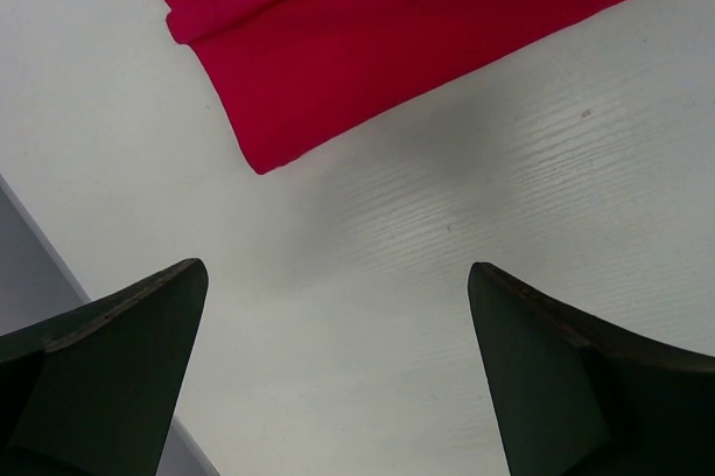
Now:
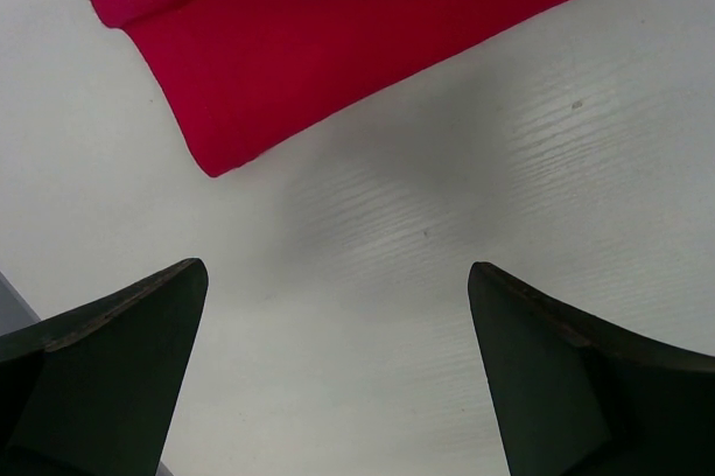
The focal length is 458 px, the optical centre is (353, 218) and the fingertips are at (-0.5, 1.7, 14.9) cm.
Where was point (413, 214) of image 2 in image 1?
[438, 210]
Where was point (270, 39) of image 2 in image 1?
[314, 54]
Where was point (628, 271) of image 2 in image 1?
[634, 265]
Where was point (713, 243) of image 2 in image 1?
[713, 240]
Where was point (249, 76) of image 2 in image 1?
[295, 87]
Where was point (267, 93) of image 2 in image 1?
[310, 102]
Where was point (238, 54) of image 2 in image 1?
[287, 67]
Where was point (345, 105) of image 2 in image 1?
[376, 114]
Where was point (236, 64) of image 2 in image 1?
[285, 76]
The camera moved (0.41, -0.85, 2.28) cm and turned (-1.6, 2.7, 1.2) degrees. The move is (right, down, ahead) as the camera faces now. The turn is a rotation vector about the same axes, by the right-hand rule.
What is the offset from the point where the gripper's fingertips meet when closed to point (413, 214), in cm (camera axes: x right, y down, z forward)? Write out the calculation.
Match in image 1: (438, 210)
Lens distortion: small
With the camera's turn undone = (438, 210) rotated by (1.6, -2.7, -1.2) degrees = (416, 196)
Parallax in y = 196 - 214 = -18 px
Pixels from centre = 196 - 218 = -22 px
Depth = (focal length · move down - pixels from centre · move ahead) / parallax = (458 · (-0.85) - (-22) · 2.28) / (-18) = (-389.3 - (-50.16)) / (-18) = -339.14 / (-18) = 18.8 cm
Right of the camera = (x - centre x) · depth / focal length = (413 - 353) · 18.8 / 458 = 2.5 cm
Down from the camera = (y - centre y) · depth / focal length = (214 - 218) · 18.8 / 458 = -0.2 cm
From the fingertips = (right, down, depth) - fingertips = (2.5, -0.2, 18.8) - (-0.5, 1.7, 14.9) = (3.0, -1.9, 3.9) cm
Is that point where the fingertips would close? no
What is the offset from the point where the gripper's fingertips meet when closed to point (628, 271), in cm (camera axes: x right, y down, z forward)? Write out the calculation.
Match in image 1: (634, 265)
Lens distortion: small
With the camera's turn undone = (634, 265) rotated by (1.6, -2.7, -1.2) degrees = (605, 246)
Parallax in y = 246 - 271 = -25 px
Pixels from centre = 246 - 218 = 28 px
Depth = (focal length · move down - pixels from centre · move ahead) / parallax = (458 · (-0.85) - 28 · 2.28) / (-25) = (-389.3 - 63.84) / (-25) = -453.14 / (-25) = 18.1 cm
Right of the camera = (x - centre x) · depth / focal length = (628 - 353) · 18.1 / 458 = 10.9 cm
Down from the camera = (y - centre y) · depth / focal length = (271 - 218) · 18.1 / 458 = 2.1 cm
From the fingertips = (right, down, depth) - fingertips = (10.9, 2.1, 18.1) - (-0.5, 1.7, 14.9) = (11.4, 0.4, 3.2) cm
Is that point where the fingertips would close? no
